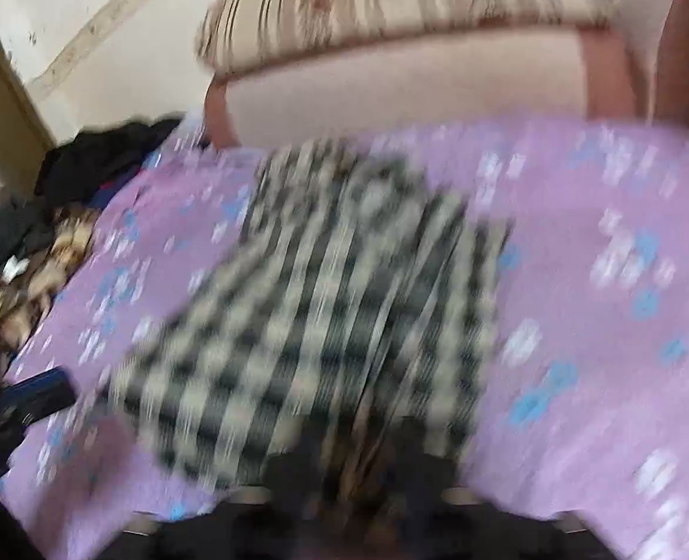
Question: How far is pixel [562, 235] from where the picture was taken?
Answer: I'd estimate 10.9 inches.

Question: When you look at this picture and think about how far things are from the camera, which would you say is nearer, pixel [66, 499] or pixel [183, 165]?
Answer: It looks like pixel [66, 499] is nearer.

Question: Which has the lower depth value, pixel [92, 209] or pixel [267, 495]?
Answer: That's pixel [267, 495].

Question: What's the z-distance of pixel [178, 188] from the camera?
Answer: Somewhere near 25.3 inches.

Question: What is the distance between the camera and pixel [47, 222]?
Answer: It's roughly 23.2 inches from the lens.

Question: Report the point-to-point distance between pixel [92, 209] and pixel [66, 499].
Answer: Close to 26.0 inches.

